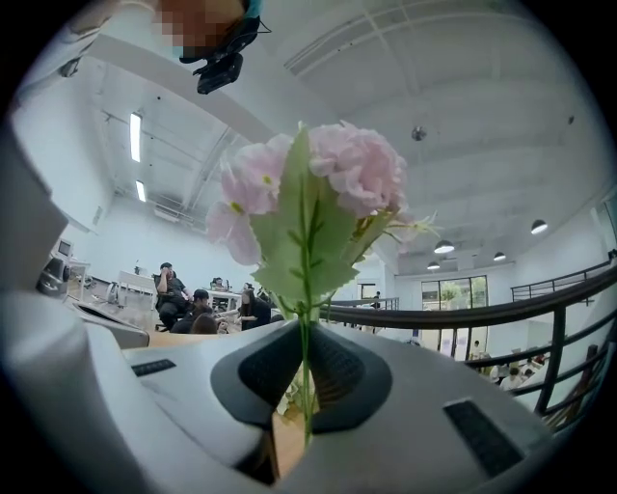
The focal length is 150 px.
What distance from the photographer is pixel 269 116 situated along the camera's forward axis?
33.15 inches

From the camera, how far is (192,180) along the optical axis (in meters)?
3.007

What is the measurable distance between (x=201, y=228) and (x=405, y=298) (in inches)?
314.68

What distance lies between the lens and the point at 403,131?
1.787 metres

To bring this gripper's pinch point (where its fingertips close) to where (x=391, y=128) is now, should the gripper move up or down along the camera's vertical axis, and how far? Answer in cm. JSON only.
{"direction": "up", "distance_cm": 198.9}

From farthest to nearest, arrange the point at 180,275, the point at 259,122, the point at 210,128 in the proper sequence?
the point at 180,275, the point at 210,128, the point at 259,122

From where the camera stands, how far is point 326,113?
155.6 centimetres

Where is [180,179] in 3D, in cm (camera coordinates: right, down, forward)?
(-335.1, -176.5, 291.9)

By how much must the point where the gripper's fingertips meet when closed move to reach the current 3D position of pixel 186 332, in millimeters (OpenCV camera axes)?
(-1139, 759, 914)

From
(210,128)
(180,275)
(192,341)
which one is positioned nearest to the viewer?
(192,341)

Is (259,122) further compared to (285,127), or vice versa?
(285,127)

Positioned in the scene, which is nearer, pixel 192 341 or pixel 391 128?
pixel 192 341

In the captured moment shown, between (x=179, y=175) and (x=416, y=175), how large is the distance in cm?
564.5

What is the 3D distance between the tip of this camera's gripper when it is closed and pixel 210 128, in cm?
306.5

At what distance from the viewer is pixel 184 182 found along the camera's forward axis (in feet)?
10.031

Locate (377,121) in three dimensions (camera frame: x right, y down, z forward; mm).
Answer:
(1031, -1858, 1631)

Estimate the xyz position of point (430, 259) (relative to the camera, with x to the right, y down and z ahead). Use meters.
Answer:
(4.643, 0.467, 4.541)

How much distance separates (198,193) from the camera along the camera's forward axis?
346.4 cm

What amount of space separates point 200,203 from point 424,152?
6294mm

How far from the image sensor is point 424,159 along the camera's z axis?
2.163 meters

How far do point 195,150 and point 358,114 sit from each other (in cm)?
299.2

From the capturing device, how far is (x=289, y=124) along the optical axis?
1004mm

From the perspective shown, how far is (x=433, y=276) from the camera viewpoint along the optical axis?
14.609 ft

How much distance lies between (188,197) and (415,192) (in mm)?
6447

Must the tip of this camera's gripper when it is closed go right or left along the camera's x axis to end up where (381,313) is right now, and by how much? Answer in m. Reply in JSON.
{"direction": "right", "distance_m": 0.341}

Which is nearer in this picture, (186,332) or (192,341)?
(192,341)

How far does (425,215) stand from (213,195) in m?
6.568
